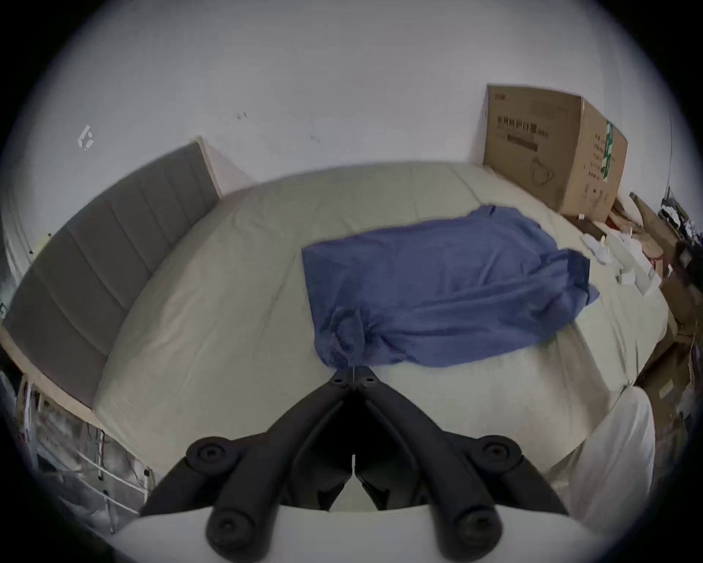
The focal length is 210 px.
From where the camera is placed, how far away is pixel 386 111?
0.76 m

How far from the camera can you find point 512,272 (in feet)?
1.04

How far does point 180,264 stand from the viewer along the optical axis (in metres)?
0.49

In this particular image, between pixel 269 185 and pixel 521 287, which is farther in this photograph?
pixel 269 185

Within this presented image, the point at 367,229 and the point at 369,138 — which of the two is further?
the point at 369,138

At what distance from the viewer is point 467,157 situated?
0.90 metres

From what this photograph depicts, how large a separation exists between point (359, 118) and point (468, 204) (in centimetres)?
66.6

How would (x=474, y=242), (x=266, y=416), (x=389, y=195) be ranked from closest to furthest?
(x=266, y=416) → (x=474, y=242) → (x=389, y=195)

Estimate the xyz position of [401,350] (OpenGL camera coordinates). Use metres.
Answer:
(0.062, -0.086, -0.247)

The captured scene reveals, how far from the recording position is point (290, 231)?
20.01 inches

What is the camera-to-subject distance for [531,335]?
0.746 ft

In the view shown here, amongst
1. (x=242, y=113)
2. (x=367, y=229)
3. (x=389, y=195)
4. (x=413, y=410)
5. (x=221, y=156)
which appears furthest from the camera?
(x=221, y=156)

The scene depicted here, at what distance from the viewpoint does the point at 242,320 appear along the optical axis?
32.0 centimetres

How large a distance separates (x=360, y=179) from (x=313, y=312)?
0.62 m

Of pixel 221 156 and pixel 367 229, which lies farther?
pixel 221 156

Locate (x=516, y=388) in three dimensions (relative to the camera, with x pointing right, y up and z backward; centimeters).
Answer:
(20.9, -13.4, -18.7)

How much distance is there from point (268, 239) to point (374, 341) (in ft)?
1.26

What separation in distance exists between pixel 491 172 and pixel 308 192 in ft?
2.90

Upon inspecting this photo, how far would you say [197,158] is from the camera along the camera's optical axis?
0.72 meters

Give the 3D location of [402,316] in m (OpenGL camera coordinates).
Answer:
(0.070, -0.046, -0.278)

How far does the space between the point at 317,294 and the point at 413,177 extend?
632mm

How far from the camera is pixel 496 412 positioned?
17.4 cm

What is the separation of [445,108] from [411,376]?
3.812 ft
